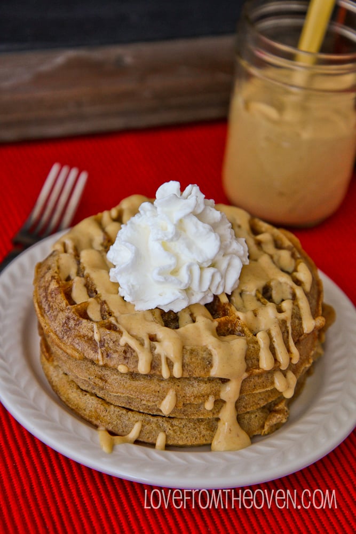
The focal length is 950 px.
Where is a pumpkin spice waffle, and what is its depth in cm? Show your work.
Location: (183, 347)
Edge pixels: (40, 334), (322, 349)
Span in the image = sqrt((322 - 40)^2 + (349 - 334)^2) = 282 px
True span ≈ 14.2 cm
Depth = focal length * true span / span in the image = 950 * 14.2 / 282 = 47.8 cm
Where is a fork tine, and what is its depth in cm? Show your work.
Location: (62, 200)
Edge pixels: (47, 235), (76, 167)
Span in the image = sqrt((76 - 47)^2 + (235 - 167)^2) = 74 px
True span ≈ 5.0 cm
Depth = focal length * true span / span in the image = 950 * 5.0 / 74 = 64.2 cm
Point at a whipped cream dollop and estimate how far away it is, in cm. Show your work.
Location: (176, 252)
Edge pixels: (110, 276), (233, 230)
Span in the image = sqrt((233 - 110)^2 + (276 - 230)^2) = 131 px
True span ≈ 6.7 cm
Depth = focal length * true span / span in the image = 950 * 6.7 / 131 = 48.6 cm
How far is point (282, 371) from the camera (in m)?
0.48
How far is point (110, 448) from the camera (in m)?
0.46
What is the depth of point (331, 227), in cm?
69.5
